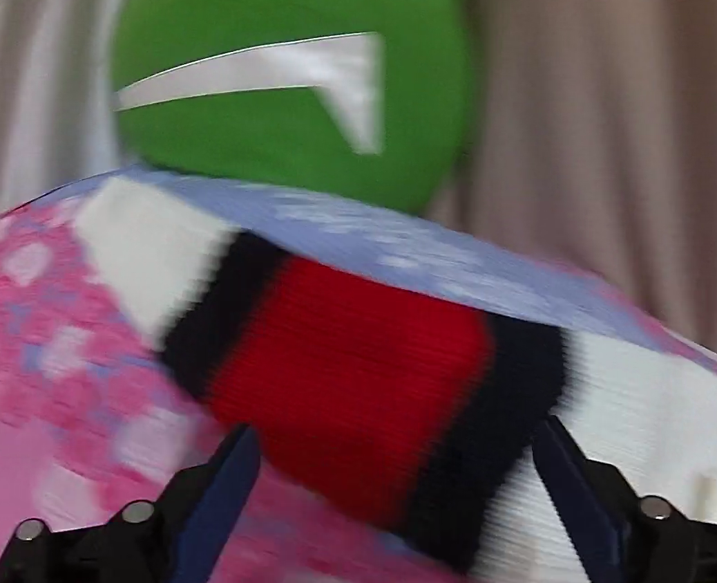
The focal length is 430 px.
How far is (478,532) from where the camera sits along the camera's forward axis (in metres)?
0.151

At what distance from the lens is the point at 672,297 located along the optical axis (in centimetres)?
29.6

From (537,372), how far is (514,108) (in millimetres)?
229

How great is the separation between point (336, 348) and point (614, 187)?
25.5 cm

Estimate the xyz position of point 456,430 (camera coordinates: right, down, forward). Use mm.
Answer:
(44, 63, 183)

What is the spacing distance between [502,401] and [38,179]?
45.6 cm

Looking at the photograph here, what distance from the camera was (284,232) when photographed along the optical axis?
27.5 cm

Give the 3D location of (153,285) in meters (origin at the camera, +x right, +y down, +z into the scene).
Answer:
(-0.130, -0.005, 0.249)

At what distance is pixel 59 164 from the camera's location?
13.80 inches

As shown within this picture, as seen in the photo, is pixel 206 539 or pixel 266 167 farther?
pixel 266 167

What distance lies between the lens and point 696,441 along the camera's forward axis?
0.190 m

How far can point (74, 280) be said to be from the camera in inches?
9.85

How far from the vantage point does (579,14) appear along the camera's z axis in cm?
23.9

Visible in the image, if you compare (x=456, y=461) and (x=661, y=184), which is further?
(x=661, y=184)

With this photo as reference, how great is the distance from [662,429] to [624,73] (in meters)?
0.249

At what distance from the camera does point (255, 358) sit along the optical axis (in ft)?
0.698

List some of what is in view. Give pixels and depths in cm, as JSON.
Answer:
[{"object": "striped sweater", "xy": [355, 371], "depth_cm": 20.7}, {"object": "beige curtain", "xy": [707, 135], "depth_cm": 22.1}]

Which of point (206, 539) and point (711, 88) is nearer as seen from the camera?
point (206, 539)
